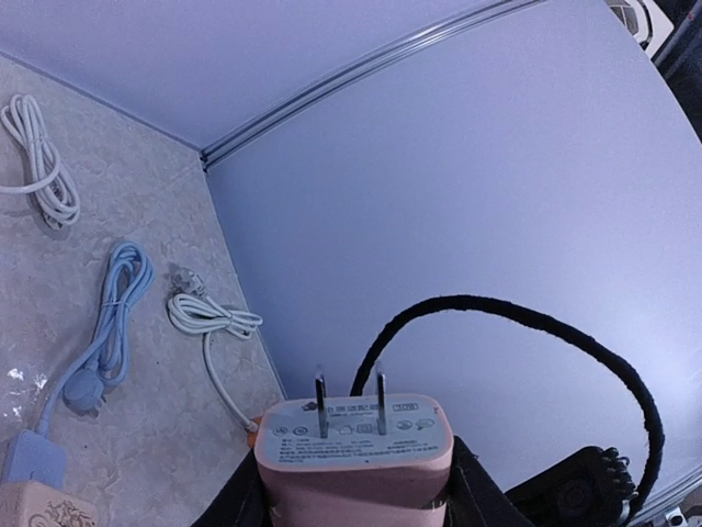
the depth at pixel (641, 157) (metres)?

Roughly 0.558 m from the viewpoint.

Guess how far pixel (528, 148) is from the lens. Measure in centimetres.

Approximately 62.2 cm.

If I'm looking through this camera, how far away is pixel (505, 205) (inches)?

Around 24.7 in.

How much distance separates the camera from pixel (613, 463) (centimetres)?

10.8 cm or so.

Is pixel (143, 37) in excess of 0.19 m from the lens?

yes

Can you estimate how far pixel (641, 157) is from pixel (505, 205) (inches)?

Close to 11.6 in.

